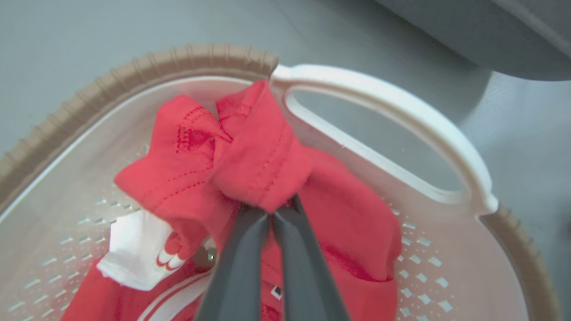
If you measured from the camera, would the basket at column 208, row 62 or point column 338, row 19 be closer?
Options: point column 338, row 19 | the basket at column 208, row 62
the basket at column 208, row 62
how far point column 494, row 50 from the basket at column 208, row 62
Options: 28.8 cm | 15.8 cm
28.8 cm
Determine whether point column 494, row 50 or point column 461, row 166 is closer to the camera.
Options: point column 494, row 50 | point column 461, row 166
point column 461, row 166
